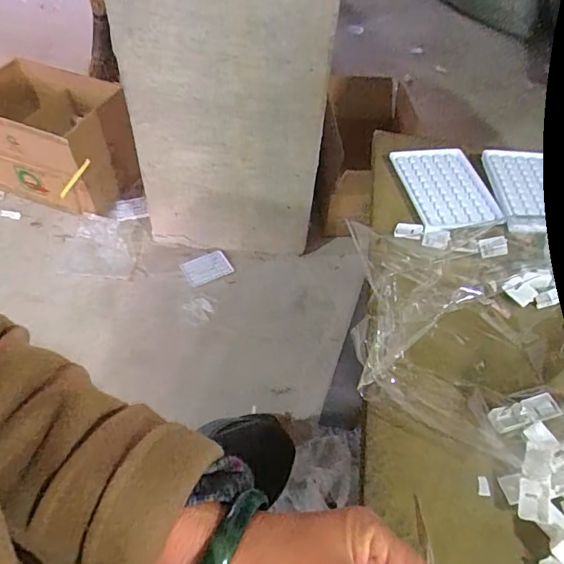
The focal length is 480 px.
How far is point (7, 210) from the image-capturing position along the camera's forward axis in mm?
1403

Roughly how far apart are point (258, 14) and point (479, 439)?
2.623ft

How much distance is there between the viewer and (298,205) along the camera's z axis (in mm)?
1219

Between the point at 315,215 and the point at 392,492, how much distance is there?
101.0 centimetres

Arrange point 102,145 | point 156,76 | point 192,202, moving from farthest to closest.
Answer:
point 102,145 → point 192,202 → point 156,76

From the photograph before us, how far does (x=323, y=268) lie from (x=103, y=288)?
612mm

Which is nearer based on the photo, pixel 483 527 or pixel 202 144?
pixel 483 527

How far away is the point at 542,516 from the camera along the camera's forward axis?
1.051 ft

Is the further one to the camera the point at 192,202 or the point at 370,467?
the point at 192,202

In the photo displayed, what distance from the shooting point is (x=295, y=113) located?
101.9 centimetres

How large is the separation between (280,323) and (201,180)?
415 mm

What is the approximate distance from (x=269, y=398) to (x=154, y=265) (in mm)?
505

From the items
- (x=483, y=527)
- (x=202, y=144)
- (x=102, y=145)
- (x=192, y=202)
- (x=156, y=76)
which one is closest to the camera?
(x=483, y=527)

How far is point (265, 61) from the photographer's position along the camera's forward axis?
0.901m

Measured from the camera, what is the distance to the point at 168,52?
92.0 cm

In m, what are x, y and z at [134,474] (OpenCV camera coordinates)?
(-0.072, 0.094, 0.232)

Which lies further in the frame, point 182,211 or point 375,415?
point 182,211

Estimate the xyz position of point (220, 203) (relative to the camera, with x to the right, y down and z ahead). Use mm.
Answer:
(-161, -204, 1240)

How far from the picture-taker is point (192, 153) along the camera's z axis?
111.8 cm

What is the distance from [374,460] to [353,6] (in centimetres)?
219.2

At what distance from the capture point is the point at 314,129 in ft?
3.465

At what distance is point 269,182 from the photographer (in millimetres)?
1170

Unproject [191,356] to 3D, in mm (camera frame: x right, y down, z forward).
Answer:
(-229, 189, 1203)
